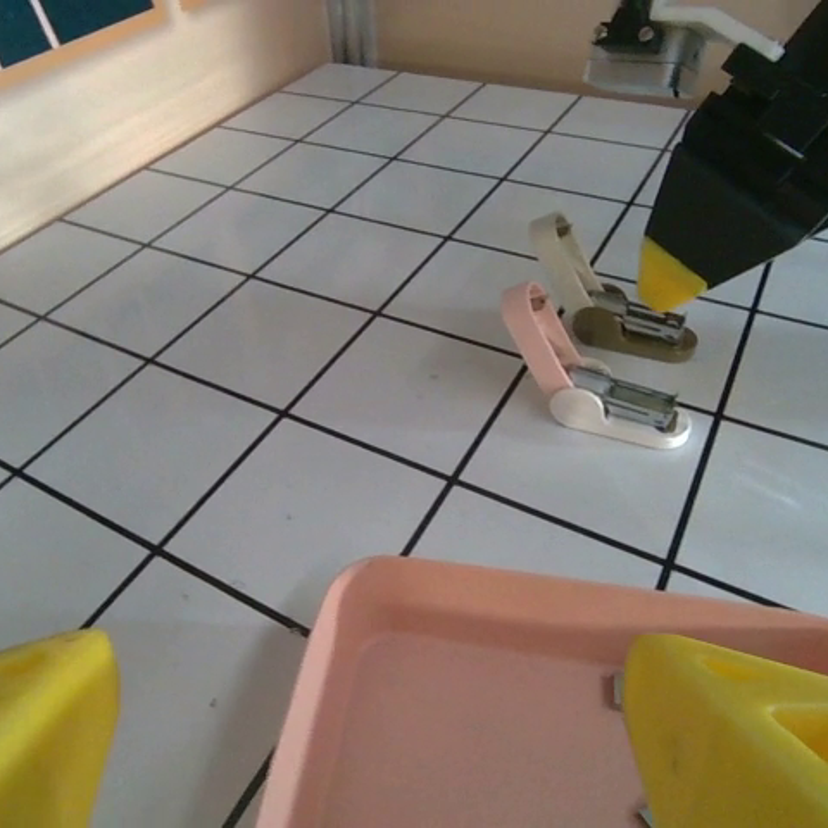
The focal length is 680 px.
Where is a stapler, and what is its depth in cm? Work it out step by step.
Location: (613, 323)
Endpoints: (533, 245), (670, 361)
Span in the image = √((670 - 533)² + (361 - 245)²) = 180 px
Actual span ≈ 9.9 cm
Depth = focal length × actual span / span in the image = 680 × 9.9 / 180 = 37.4 cm
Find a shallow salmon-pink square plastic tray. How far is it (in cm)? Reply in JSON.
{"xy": [452, 706], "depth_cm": 24.9}
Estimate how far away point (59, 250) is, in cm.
51.2
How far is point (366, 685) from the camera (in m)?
0.26
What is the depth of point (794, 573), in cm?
27.8
